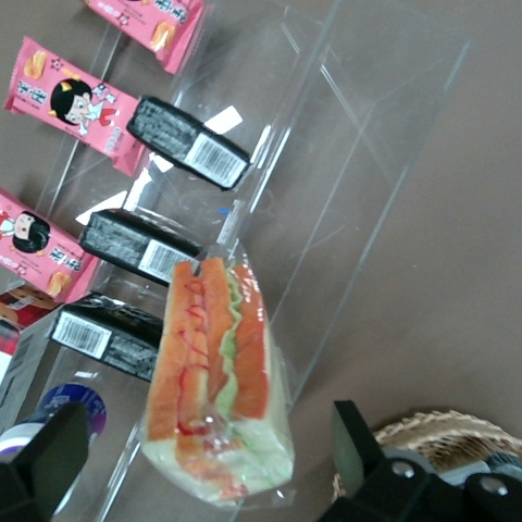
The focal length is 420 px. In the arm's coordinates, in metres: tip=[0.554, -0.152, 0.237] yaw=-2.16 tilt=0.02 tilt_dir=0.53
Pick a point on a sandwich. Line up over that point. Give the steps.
Sandwich: at (214, 381)
Going straight down, the gripper lands at: (213, 405)
Gap right in the picture ~ 0.000 m
Gap up in the picture ~ 0.006 m
Picture right, in the arm's axes = (cos(yaw), sin(yaw)) = (cos(-2.16), sin(-2.16)) = (-0.556, -0.831)
Picture up, in the arm's axes = (-sin(yaw), cos(yaw)) = (0.831, -0.556)
Move = gap right * picture right + gap up * picture up = 0.000 * (-0.556, -0.831) + 0.006 * (0.831, -0.556) = (0.005, -0.003) m
Target = tip + move = (0.554, -0.152) + (0.005, -0.003) = (0.559, -0.155) m
Distance to move = sqrt(0.005**2 + (-0.003)**2) = 0.006 m
Lined up already (within 0.02 m)? 0.006 < 0.02, so yes
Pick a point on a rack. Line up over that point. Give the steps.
Rack: at (344, 163)
Going straight down, the gripper lands at: (213, 405)
Gap right in the picture ~ 0.101 m
Gap up in the picture ~ 0.115 m
Picture right, in the arm's axes = (cos(yaw), sin(yaw)) = (cos(-2.16), sin(-2.16)) = (-0.556, -0.831)
Picture up, in the arm's axes = (-sin(yaw), cos(yaw)) = (0.831, -0.556)
Move = gap right * picture right + gap up * picture up = 0.101 * (-0.556, -0.831) + 0.115 * (0.831, -0.556) = (0.039, -0.148) m
Target = tip + move = (0.554, -0.152) + (0.039, -0.148) = (0.593, -0.300) m
Distance to move = sqrt(0.039**2 + (-0.148)**2) = 0.153 m
Lined up already (within 0.02 m)? 0.153 >= 0.02, so no
